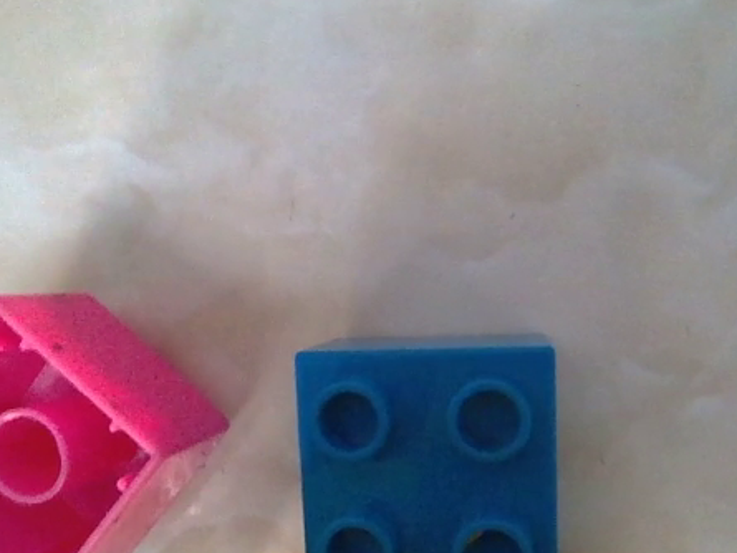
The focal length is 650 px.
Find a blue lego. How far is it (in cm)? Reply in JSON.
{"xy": [429, 434], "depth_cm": 7.9}
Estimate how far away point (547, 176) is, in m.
0.093
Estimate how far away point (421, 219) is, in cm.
9.7
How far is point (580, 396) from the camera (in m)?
0.095
